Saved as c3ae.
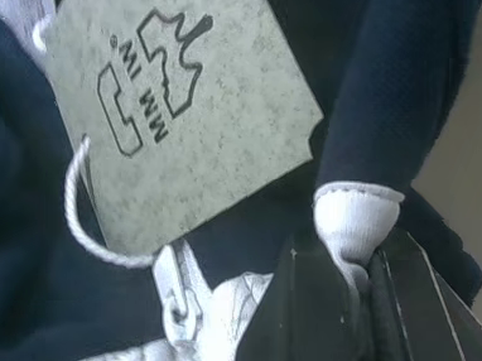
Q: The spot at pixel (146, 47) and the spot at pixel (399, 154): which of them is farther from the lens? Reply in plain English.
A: The more distant is the spot at pixel (146, 47).
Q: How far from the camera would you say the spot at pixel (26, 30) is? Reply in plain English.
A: Looks like 6.1 inches.
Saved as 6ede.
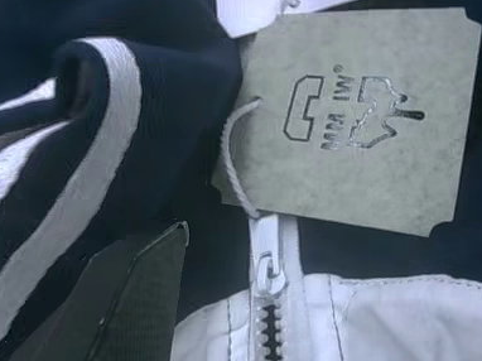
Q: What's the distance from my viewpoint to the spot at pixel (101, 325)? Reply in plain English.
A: Close to 2.5 inches.
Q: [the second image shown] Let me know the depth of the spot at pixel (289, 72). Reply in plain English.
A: Depth: 5.6 inches.
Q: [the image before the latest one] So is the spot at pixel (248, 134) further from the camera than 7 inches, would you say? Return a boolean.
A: False
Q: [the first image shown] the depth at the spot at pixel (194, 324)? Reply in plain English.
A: Looks like 3.8 inches.
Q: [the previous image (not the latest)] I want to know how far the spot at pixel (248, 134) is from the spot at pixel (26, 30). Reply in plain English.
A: roughly 3.8 inches
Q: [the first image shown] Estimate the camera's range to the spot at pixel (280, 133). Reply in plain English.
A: The camera is 3.5 inches from the spot at pixel (280, 133).
